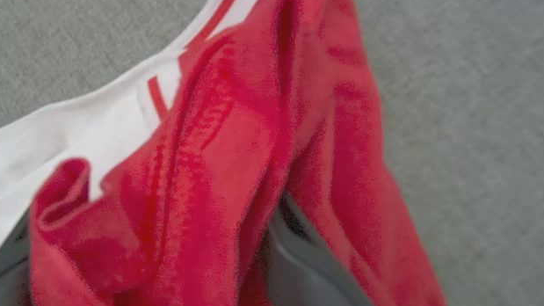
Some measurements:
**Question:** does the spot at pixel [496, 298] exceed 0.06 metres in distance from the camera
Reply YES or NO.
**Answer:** YES

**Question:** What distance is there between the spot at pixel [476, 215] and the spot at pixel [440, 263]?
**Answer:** Around 0.017 metres.

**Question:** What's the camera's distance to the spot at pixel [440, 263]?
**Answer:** Roughly 0.135 metres from the viewpoint.

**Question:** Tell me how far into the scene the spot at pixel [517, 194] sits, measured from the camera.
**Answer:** About 0.141 metres from the camera.

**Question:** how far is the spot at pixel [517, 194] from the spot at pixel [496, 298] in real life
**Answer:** It comes to 0.030 metres.

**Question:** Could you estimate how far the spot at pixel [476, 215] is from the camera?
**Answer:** Its depth is about 0.139 metres.

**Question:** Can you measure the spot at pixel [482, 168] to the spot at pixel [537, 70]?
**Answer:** Somewhere around 0.036 metres.

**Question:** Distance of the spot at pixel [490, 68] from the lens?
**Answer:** Close to 0.151 metres.

